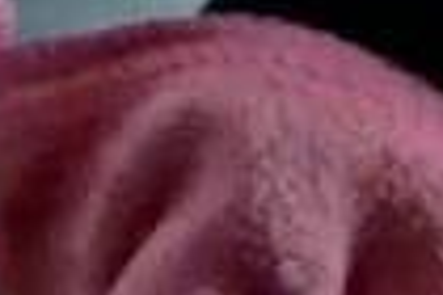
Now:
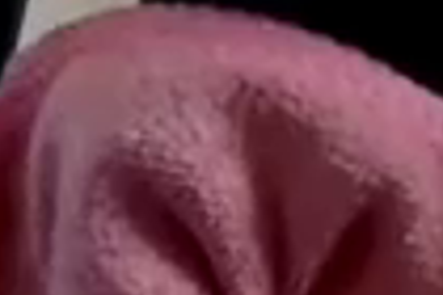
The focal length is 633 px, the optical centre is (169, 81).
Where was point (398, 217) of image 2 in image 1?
moved
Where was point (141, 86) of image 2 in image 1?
moved
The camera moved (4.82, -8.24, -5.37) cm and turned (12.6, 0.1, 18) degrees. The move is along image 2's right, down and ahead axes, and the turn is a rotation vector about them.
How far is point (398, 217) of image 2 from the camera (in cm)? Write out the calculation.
Match in image 1: it moved, so can't triangulate
Depth by eye ≈ 8.9 cm
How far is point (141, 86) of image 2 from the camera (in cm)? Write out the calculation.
Match in image 1: it moved, so can't triangulate
Depth by eye ≈ 9.6 cm
